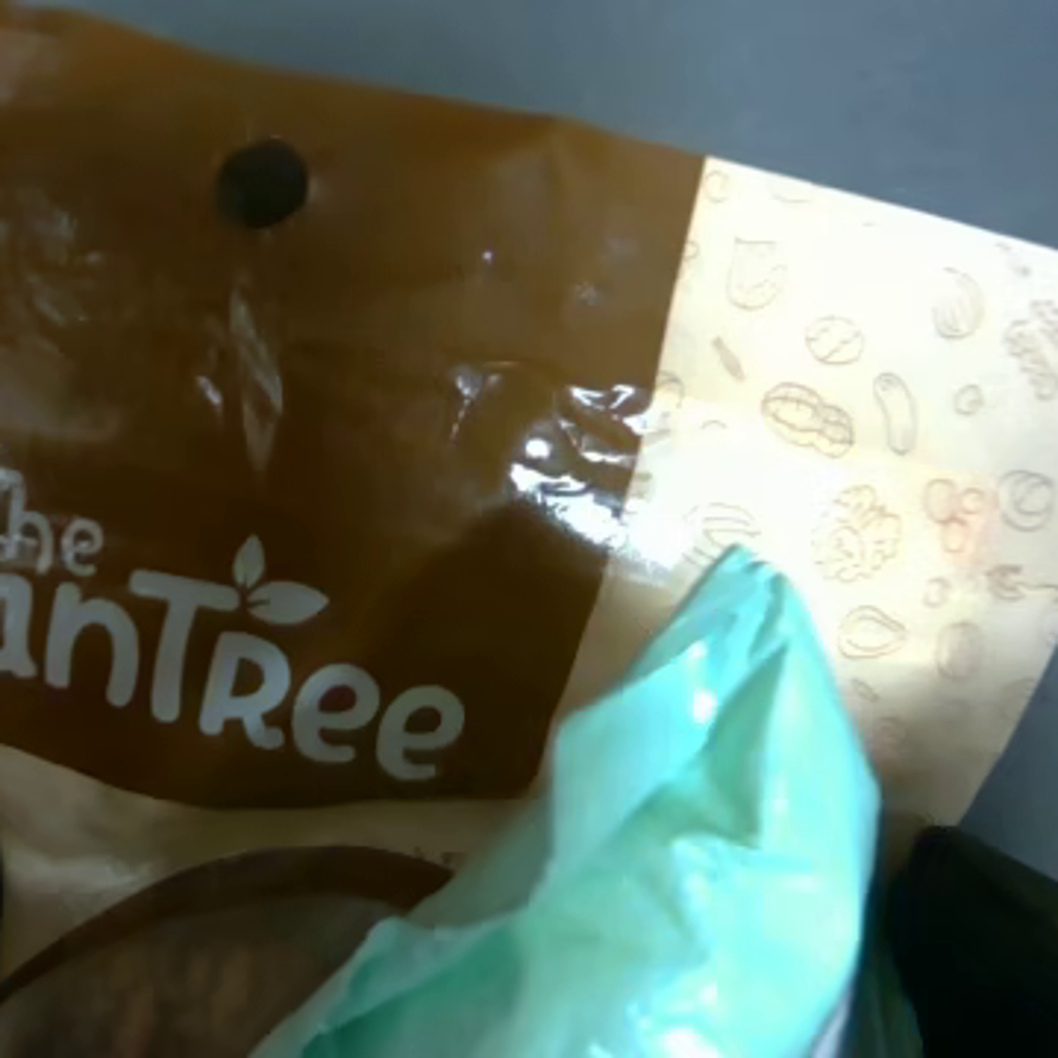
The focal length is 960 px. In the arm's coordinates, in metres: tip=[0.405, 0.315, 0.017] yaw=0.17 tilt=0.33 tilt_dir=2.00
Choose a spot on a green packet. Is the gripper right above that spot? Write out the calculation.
Green packet: pixel (648, 924)
Where the gripper would land: (428, 869)
Gap right in the image ≈ 0.019 m
Gap up in the image ≈ 0.007 m (as if seen from straight overhead; perspective puts the point's pixel below the landing spot)
Image right, in the arm's axes = (cos(yaw), sin(yaw)) = (cos(0.17), sin(0.17)) = (0.986, 0.169)
Image up, in the arm's axes = (-sin(yaw), cos(yaw)) = (-0.169, 0.986)
Move = gap right * image right + gap up * image up = 0.019 * (0.986, 0.169) + 0.007 * (-0.169, 0.986) = (0.018, 0.010) m
Goal = tip + move = (0.405, 0.315) + (0.018, 0.010) = (0.423, 0.325) m
Length of the move = sqrt(0.018^2 + 0.010^2) = 0.021 m
Lined up (within 0.02 m)? 0.021 >= 0.02, so no
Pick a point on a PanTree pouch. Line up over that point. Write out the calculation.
PanTree pouch: pixel (157, 415)
Where the gripper would land: (428, 869)
Gap right in the image ≈ -0.026 m
Gap up in the image ≈ 0.045 m
Image right, in the arm's axes = (cos(yaw), sin(yaw)) = (cos(0.17), sin(0.17)) = (0.986, 0.169)
Image up, in the arm's axes = (-sin(yaw), cos(yaw)) = (-0.169, 0.986)
Move = gap right * image right + gap up * image up = -0.026 * (0.986, 0.169) + 0.045 * (-0.169, 0.986) = (-0.033, 0.040) m
Goal = tip + move = (0.405, 0.315) + (-0.033, 0.040) = (0.372, 0.355) m
Length of the move = sqrt((-0.033)^2 + 0.040^2) = 0.052 m
Lined up to begin with (within 0.02 m)? 0.052 >= 0.02, so no
